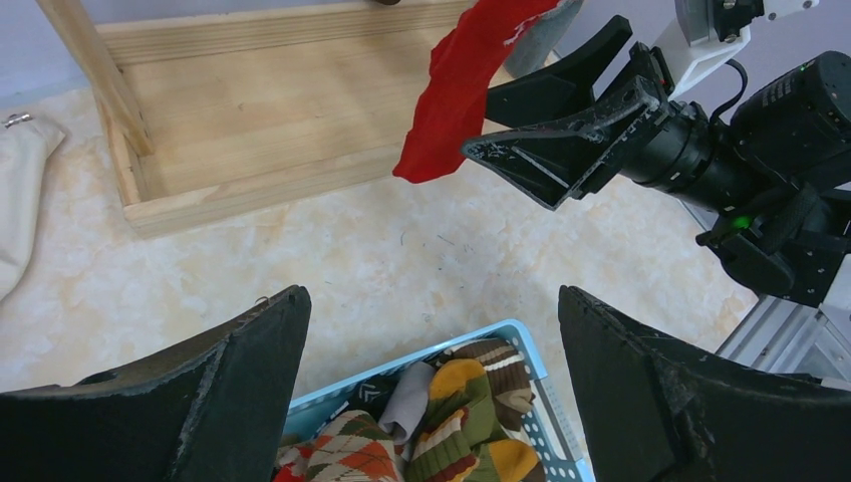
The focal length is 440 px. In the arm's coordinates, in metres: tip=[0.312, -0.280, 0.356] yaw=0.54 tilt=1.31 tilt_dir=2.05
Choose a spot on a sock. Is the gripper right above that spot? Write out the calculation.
Sock: pixel (432, 392)
Where the gripper would land: (362, 386)
Gap right in the picture ≈ 0.061 m
Gap up in the picture ≈ -0.004 m
Picture right, in the arm's axes = (cos(yaw), sin(yaw)) = (cos(0.54), sin(0.54)) = (0.858, 0.514)
Picture up, in the arm's axes = (-sin(yaw), cos(yaw)) = (-0.514, 0.858)
Move = gap right × picture right + gap up × picture up = 0.061 × (0.858, 0.514) + (-0.004) × (-0.514, 0.858) = (0.054, 0.028) m
Target = tip + move = (0.312, -0.280) + (0.054, 0.028) = (0.366, -0.252) m
Length of the move = √(0.054² + 0.028²) = 0.061 m
Lined up (within 0.02 m)? 0.061 ≥ 0.02, so no
